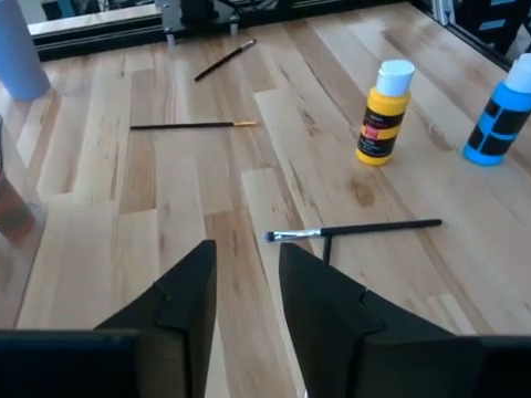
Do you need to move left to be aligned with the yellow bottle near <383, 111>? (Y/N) N
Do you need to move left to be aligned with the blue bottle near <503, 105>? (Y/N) N
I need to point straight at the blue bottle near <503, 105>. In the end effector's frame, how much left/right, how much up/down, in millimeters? Move the gripper 233 mm to the right and 29 mm up.
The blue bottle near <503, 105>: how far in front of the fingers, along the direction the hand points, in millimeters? About 218 mm, forward only.
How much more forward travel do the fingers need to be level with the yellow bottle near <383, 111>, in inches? Around 9.0 in to go.
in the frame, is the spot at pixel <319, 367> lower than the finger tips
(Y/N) Y.
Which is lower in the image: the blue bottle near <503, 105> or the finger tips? In the image, the finger tips appear lower than the blue bottle near <503, 105>.
